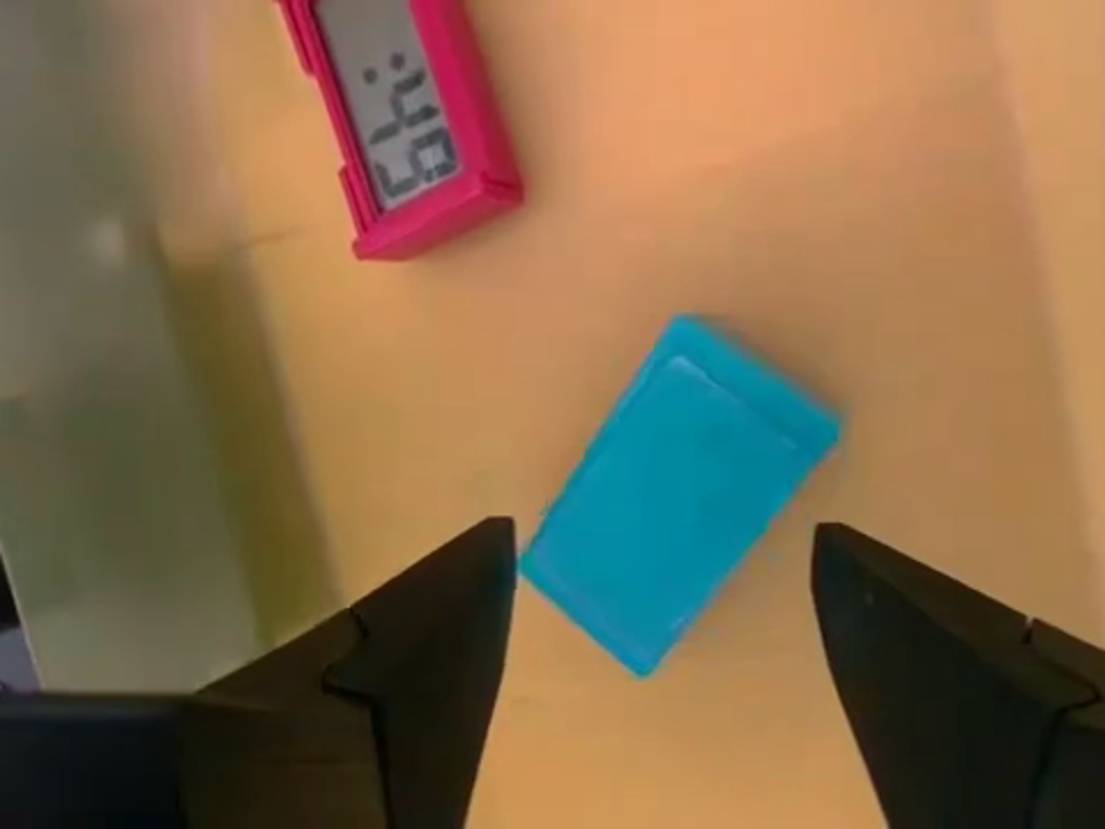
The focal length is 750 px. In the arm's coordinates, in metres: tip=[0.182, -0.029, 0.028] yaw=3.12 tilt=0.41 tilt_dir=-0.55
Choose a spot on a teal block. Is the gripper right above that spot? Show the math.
Teal block: at (680, 498)
Where the gripper would land: (699, 509)
Error right in the picture ~ -0.003 m
Error up in the picture ~ 0.002 m
Picture right, in the arm's axes = (cos(yaw), sin(yaw)) = (cos(3.12), sin(3.12)) = (-1.000, 0.022)
Picture up, in the arm's axes = (-sin(yaw), cos(yaw)) = (-0.022, -1.000)
Move = error right * picture right + error up * picture up = -0.003 * (-1.000, 0.022) + 0.002 * (-0.022, -1.000) = (0.003, -0.002) m
Goal = tip + move = (0.182, -0.029) + (0.003, -0.002) = (0.185, -0.031) m
Length of the move = sqrt(0.003**2 + (-0.002)**2) = 0.004 m
Lined up (within 0.02 m)? 0.004 < 0.02, so yes
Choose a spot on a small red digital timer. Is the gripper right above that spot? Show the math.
Small red digital timer: at (401, 116)
Where the gripper would land: (699, 509)
Error right in the picture ~ -0.063 m
Error up in the picture ~ 0.074 m
Picture right, in the arm's axes = (cos(yaw), sin(yaw)) = (cos(3.12), sin(3.12)) = (-1.000, 0.022)
Picture up, in the arm's axes = (-sin(yaw), cos(yaw)) = (-0.022, -1.000)
Move = error right * picture right + error up * picture up = -0.063 * (-1.000, 0.022) + 0.074 * (-0.022, -1.000) = (0.061, -0.075) m
Goal = tip + move = (0.182, -0.029) + (0.061, -0.075) = (0.243, -0.104) m
Length of the move = sqrt(0.061**2 + (-0.075)**2) = 0.097 m
Lined up (within 0.02 m)? 0.097 >= 0.02, so no
